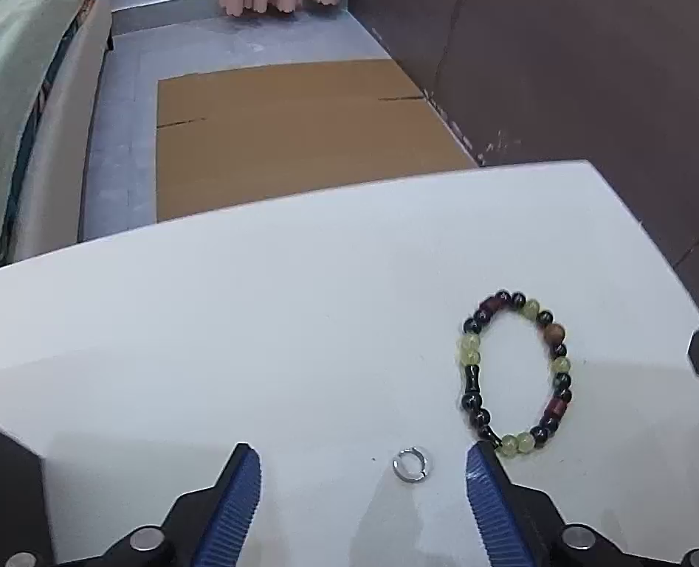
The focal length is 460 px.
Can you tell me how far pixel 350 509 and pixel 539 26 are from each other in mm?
864

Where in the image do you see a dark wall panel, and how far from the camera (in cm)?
(694,47), 42.2 cm

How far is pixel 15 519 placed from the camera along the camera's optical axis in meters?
0.097

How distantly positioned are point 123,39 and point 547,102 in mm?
1351

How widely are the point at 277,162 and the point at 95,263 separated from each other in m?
0.771

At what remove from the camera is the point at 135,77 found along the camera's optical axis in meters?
1.103

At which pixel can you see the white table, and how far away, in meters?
(214,322), 0.178 meters

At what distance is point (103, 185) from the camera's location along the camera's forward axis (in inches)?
33.03

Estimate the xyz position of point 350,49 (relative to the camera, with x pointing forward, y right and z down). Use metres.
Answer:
(1.279, -0.001, -0.729)

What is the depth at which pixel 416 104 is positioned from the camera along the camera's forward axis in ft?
3.659

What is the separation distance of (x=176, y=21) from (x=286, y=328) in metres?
1.613

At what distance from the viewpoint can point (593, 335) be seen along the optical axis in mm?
196

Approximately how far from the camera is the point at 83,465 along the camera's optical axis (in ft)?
0.445

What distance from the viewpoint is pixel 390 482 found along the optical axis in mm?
149

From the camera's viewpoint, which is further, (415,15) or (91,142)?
(415,15)

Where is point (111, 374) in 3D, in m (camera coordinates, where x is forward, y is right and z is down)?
(0.158, -0.094, 0.033)

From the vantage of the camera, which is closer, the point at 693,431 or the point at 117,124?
the point at 693,431

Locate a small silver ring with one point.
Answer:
(408,462)

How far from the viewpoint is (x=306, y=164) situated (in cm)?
92.2

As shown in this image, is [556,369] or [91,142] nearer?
[556,369]
